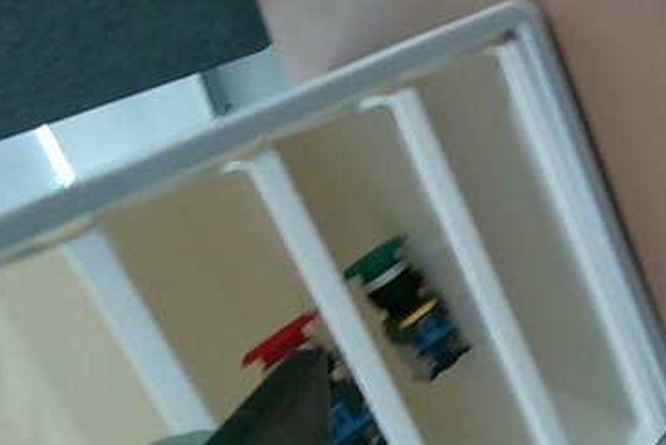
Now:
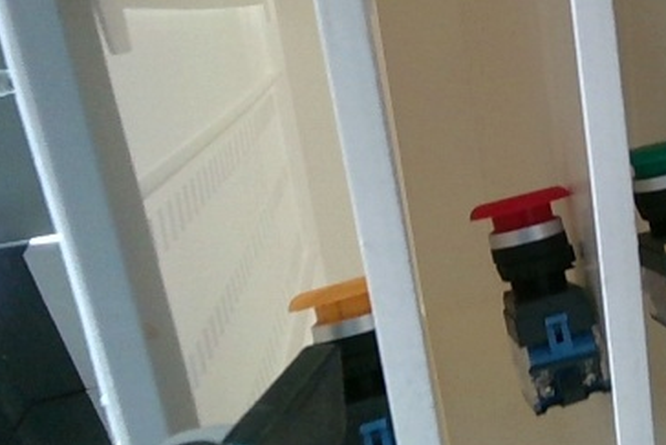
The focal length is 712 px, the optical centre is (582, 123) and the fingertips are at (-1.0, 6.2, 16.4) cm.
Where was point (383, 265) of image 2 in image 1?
[189, 422]
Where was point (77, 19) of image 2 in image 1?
out of view
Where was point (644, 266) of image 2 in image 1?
[392, 343]
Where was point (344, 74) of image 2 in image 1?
[115, 304]
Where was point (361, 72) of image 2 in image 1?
[128, 298]
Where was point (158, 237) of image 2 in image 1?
out of view
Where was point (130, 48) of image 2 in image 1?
out of view
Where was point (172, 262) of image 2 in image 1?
out of view
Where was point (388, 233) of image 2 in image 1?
[185, 399]
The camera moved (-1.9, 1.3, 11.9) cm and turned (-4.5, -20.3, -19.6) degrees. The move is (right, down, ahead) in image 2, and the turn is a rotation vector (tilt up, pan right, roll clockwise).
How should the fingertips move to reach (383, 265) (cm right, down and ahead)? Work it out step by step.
Match in image 1: (189, 422)
Lens distortion: small, but the parallax is too slight for a reliable depth
Depth ≈ 19.1 cm
Right of the camera = (x − centre x) × depth ÷ focal length = (383 − 582) × 19.1 ÷ 712 = -5.3 cm
Down from the camera = (y − centre y) × depth ÷ focal length = (265 − 123) × 19.1 ÷ 712 = 3.8 cm
Offset = (right, down, depth) − fingertips = (-5.3, 3.8, 19.1) − (-1.0, 6.2, 16.4) = (-4.3, -2.4, 2.7) cm
Would closing now pinch that exact spot? no
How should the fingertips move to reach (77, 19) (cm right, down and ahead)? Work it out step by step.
Match in image 1: out of view, so can't triangulate
Depth ≈ 16.2 cm
Right of the camera = (x − centre x) × depth ÷ focal length = (77 − 582) × 16.2 ÷ 712 = -11.5 cm
Down from the camera = (y − centre y) × depth ÷ focal length = (19 − 123) × 16.2 ÷ 712 = -2.4 cm
Offset = (right, down, depth) − fingertips = (-11.5, -2.4, 16.2) − (-1.0, 6.2, 16.4) = (-10.5, -8.6, -0.2) cm
Would closing now pinch that exact spot? no
